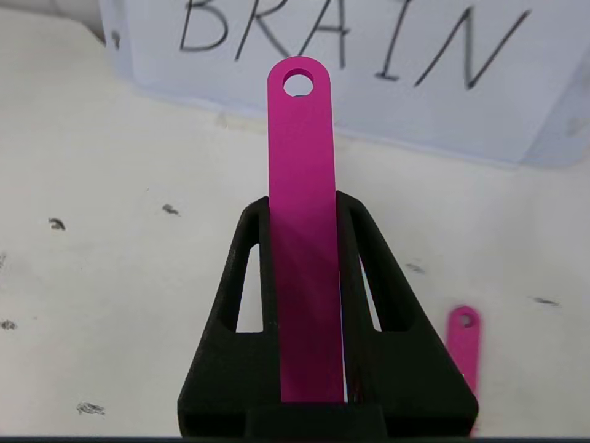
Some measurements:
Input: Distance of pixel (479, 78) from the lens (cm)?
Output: 25.6cm.
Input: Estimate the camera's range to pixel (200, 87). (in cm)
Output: The depth is 30.5cm.
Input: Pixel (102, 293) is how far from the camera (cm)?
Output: 26.1cm.
